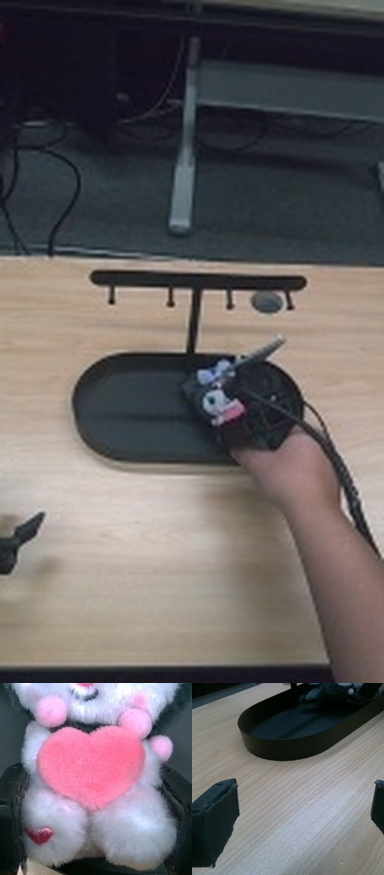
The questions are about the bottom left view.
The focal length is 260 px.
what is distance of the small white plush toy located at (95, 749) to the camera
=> Estimated at 6.7 centimeters.
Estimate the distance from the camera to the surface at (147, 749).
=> I'd say 7.9 centimeters.
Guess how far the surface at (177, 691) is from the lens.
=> It's about 7.7 centimeters away.
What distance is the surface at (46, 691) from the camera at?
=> Maybe 7.1 centimeters.
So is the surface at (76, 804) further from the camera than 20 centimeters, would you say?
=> No.
